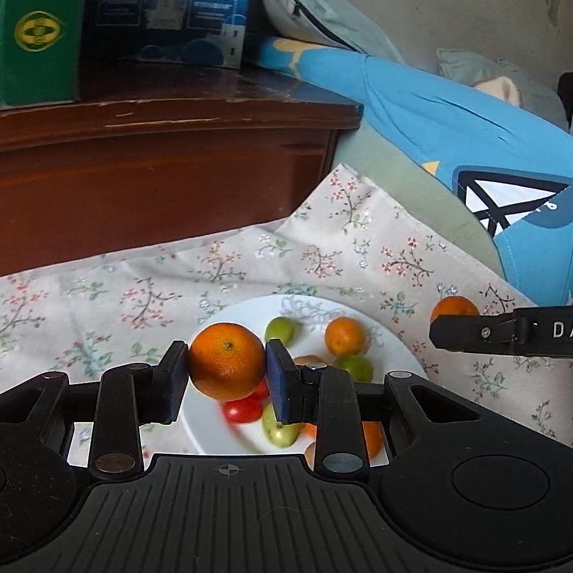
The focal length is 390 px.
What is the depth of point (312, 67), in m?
0.46
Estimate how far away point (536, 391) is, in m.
0.26
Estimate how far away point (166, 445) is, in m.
0.23
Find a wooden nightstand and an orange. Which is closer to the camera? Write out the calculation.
Wooden nightstand: at (164, 153), depth ≈ 33.9 cm
Orange: at (227, 365), depth ≈ 13.6 cm
Depths: 13.6 < 33.9
Closer to the camera: orange
